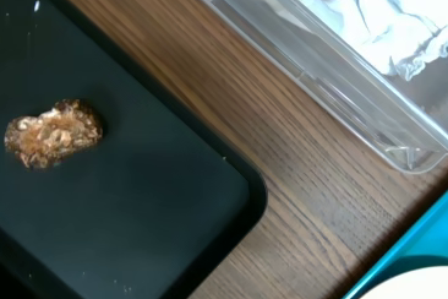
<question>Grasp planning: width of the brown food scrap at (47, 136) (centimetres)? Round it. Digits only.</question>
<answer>3</answer>
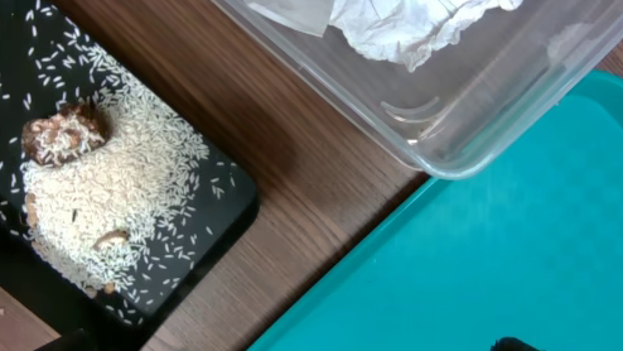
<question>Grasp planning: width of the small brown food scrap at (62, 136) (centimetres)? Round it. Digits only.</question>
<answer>3</answer>
